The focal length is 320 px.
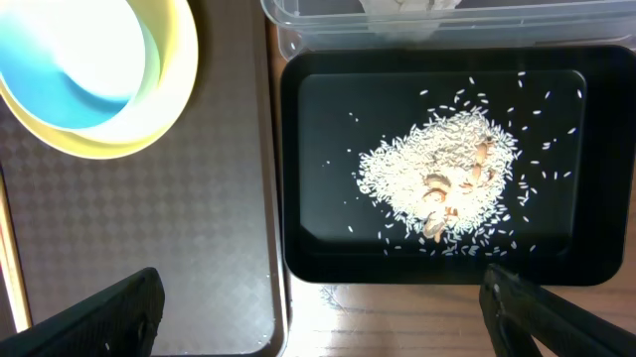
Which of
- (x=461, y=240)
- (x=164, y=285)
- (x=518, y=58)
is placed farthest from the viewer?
(x=164, y=285)

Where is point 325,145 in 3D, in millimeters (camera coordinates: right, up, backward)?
(9, 29, -295)

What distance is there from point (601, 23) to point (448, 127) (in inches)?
4.71

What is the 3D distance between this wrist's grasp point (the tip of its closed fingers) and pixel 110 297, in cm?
5.2

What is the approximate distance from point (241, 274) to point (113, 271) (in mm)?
131

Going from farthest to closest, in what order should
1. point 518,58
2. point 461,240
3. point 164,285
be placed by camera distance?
1. point 164,285
2. point 461,240
3. point 518,58

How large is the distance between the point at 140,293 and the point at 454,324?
0.316 meters

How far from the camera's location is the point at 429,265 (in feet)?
0.985

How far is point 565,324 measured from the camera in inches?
2.44

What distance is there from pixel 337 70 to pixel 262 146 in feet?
0.310

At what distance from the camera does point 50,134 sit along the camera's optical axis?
0.946 feet

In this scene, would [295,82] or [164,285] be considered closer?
[295,82]

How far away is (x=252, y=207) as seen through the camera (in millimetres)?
306

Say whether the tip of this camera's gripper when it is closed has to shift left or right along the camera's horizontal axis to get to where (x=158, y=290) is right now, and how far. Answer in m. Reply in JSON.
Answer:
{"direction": "left", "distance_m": 0.047}

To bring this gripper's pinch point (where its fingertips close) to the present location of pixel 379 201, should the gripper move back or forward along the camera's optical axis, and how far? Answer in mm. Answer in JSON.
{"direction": "forward", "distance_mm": 204}

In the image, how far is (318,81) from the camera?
0.287 meters

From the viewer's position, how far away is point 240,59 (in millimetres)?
288

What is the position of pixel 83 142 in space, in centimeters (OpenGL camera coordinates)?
(-21.3, 3.2, -29.4)

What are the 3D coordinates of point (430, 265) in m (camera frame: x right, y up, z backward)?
(0.108, -0.083, -0.300)

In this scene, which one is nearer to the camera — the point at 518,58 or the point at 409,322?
the point at 518,58

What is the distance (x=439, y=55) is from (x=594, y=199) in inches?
7.26

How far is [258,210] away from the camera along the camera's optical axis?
30.6 centimetres

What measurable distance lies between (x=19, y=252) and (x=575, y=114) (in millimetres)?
546

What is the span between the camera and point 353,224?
0.303 m

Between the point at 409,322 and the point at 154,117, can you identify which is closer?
the point at 154,117

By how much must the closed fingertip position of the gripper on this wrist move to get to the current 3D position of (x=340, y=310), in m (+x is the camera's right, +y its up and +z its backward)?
(0.025, -0.098, -0.224)

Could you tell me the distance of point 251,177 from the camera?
0.302 meters
